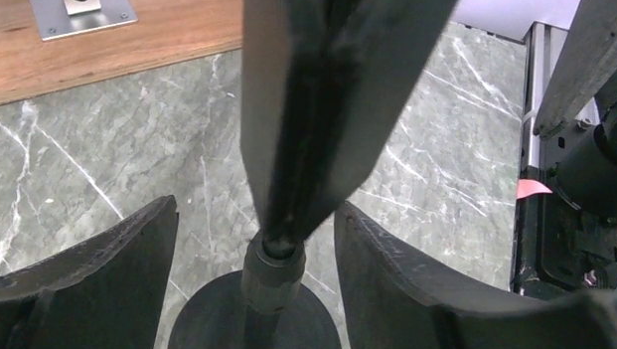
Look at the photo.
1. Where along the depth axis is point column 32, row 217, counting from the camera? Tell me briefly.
Roughly 31 centimeters from the viewpoint.
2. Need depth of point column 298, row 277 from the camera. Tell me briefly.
Maybe 17 centimeters.
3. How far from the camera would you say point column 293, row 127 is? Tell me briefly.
I'd estimate 6 centimeters.
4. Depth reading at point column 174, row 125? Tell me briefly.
Point column 174, row 125 sits about 38 centimeters away.
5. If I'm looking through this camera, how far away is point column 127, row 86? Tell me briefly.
Estimated at 40 centimeters.
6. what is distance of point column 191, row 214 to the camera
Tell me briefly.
Approximately 33 centimeters.
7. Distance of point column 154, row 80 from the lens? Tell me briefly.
Somewhere near 41 centimeters.
